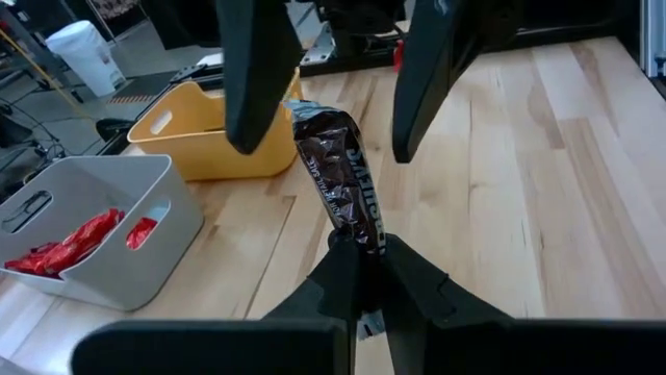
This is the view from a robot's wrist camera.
<question>I'm checking: the spot at (x=22, y=82) further than 200 cm from the camera?</question>
<answer>yes</answer>
<question>Along the viewing direction, how far away is the dark candy bar at pixel (x=341, y=188), in cm? Tell me briefly.</question>
<answer>Roughly 9.7 cm from the viewpoint.</answer>
<question>Could you estimate how far the spot at (x=557, y=94) is from the camera, in cm? Tell me briefly.</question>
<answer>Close to 38.1 cm.</answer>
<question>Tell me whether the spot at (x=128, y=56) is closer to the camera than the spot at (x=331, y=307).</question>
<answer>no</answer>
<question>Let me check the distance from the dark candy bar at pixel (x=341, y=188) to the spot at (x=557, y=94). [cm] Tell me briefly.</question>
<answer>Close to 39.4 cm.</answer>
<question>Please report the distance between the lens and the spot at (x=132, y=200). [cm] Tell me briefly.</question>
<answer>Around 41.9 cm.</answer>
<question>Say the depth of the spot at (x=288, y=180). [cm] Tell me briefly.</question>
<answer>Roughly 39.2 cm.</answer>
